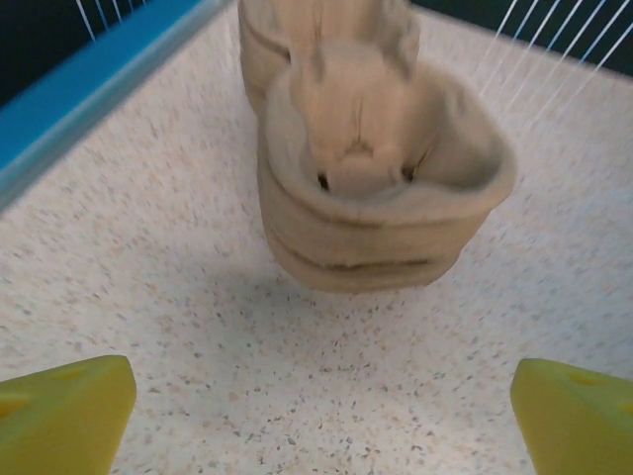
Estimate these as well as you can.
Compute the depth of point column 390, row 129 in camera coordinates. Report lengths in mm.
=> 198 mm
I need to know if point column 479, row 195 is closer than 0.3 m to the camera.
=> yes
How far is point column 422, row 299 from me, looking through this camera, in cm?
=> 23.5 cm
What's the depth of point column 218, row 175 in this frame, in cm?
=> 26.6 cm
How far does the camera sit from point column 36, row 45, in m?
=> 0.293 m
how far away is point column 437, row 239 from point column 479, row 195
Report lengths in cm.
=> 2.3 cm
